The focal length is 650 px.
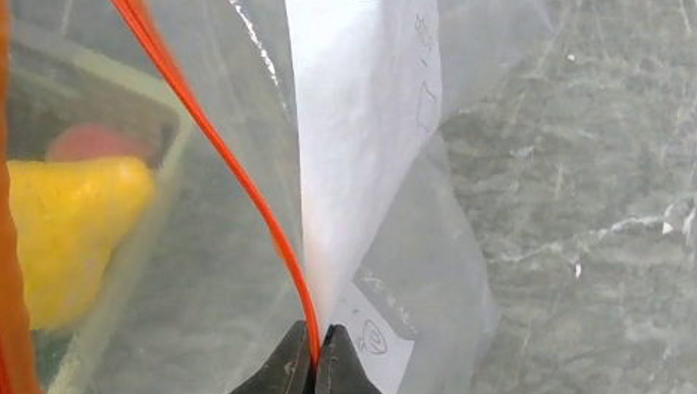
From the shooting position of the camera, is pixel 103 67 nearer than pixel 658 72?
Yes

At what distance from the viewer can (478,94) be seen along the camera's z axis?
17.29 inches

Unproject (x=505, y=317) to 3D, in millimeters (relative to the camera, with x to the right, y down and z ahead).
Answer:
(95, 73, 390)

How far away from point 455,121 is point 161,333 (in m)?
0.227

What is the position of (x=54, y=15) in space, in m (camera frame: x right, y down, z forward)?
(-0.181, -0.111, 0.405)

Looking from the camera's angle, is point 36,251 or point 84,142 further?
point 84,142

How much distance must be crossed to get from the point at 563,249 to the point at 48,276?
0.302 meters

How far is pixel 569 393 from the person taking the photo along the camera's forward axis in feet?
1.251

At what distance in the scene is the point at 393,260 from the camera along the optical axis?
37.8 centimetres

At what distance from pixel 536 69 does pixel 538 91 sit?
0.017 meters

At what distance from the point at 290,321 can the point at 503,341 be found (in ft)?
0.424

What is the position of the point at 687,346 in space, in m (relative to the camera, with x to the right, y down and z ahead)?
(0.216, 0.096, 0.405)

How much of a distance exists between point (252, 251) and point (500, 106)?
0.631ft

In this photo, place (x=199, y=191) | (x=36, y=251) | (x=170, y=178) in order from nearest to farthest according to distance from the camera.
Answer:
(x=36, y=251), (x=170, y=178), (x=199, y=191)

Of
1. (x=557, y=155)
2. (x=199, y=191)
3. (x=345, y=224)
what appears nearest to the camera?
(x=345, y=224)

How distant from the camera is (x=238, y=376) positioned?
0.352 meters

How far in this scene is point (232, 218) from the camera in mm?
382

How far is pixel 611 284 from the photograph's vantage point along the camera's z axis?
410 mm

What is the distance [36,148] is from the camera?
13.46 inches

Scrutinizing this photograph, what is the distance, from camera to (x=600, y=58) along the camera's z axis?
467 millimetres

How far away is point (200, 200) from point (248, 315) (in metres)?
0.074

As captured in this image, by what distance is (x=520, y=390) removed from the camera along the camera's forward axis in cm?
37.7

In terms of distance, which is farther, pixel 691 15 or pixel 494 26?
pixel 691 15
